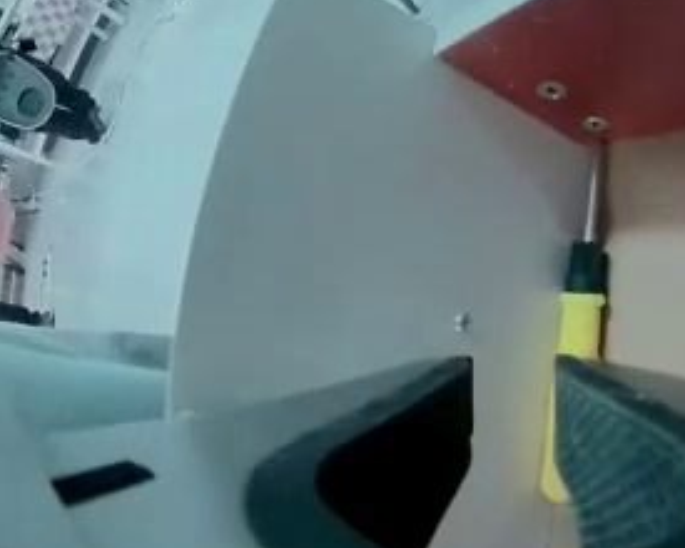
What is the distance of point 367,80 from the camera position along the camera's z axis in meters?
0.11

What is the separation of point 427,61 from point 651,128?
102mm

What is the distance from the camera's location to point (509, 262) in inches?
5.50

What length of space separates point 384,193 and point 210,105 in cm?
144.9

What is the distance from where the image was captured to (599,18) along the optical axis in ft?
0.23

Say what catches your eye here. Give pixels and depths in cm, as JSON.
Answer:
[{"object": "screwdriver", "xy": [576, 297], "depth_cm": 14.6}]

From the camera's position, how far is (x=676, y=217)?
0.11 meters

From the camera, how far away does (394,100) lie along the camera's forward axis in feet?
0.39

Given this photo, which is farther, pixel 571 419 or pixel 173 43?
pixel 173 43

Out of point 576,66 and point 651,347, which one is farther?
point 651,347

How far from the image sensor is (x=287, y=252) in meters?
0.11

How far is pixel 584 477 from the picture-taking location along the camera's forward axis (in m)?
0.08

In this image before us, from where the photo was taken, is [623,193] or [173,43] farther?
[173,43]

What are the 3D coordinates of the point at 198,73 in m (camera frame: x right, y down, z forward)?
(-0.651, -0.773, 1.510)

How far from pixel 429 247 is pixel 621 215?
0.09m

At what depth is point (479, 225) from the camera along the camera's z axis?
0.13 m

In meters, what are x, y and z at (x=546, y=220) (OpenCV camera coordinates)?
(0.086, -0.021, 0.145)

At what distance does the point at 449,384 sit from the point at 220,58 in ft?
5.38
